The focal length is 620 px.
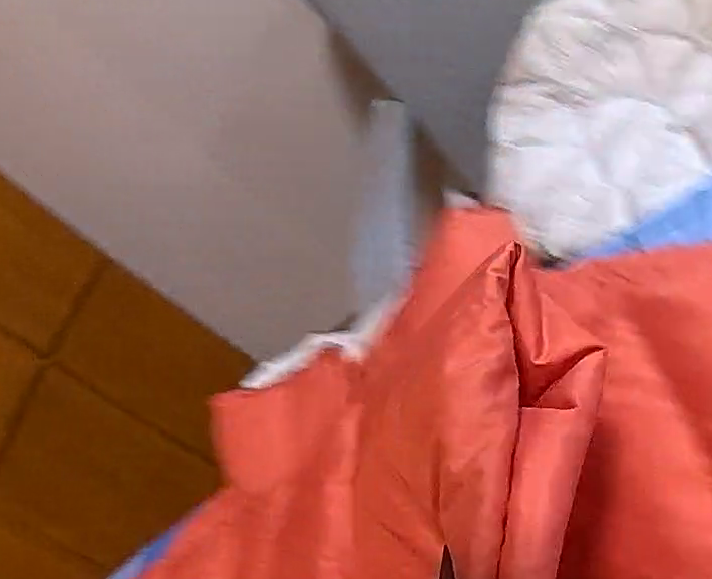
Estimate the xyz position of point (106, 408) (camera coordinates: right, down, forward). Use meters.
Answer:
(-0.578, 0.242, 1.315)

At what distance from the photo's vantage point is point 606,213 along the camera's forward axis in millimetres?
502

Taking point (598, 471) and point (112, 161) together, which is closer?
point (598, 471)

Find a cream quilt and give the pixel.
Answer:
(672, 74)

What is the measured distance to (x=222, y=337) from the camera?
67.06 inches

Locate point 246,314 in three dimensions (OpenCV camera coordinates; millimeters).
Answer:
(-300, 61, 1668)

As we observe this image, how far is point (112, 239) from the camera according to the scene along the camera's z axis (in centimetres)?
155.0

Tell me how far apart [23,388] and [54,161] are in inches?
22.49

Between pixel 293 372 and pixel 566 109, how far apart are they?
457mm

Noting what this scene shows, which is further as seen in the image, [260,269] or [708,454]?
[260,269]

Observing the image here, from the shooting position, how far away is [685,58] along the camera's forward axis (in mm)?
590

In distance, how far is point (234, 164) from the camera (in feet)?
4.57

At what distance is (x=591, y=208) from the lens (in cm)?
51.8

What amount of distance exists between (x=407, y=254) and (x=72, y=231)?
4.049 ft

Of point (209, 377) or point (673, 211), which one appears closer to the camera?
point (673, 211)

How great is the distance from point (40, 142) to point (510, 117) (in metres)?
1.22

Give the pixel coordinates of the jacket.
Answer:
(531, 446)

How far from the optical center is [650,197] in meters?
0.48

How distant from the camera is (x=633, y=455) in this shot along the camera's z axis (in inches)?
5.92
